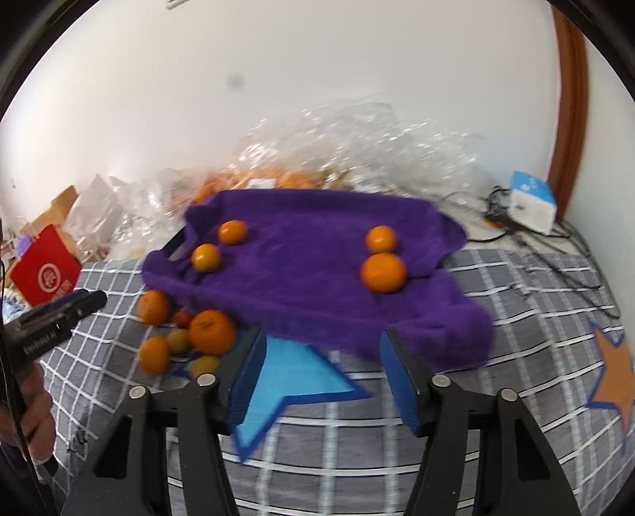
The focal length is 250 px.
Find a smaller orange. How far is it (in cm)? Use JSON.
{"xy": [381, 238], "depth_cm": 25.6}
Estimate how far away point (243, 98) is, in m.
0.374
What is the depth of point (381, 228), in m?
0.261
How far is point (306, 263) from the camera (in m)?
0.271
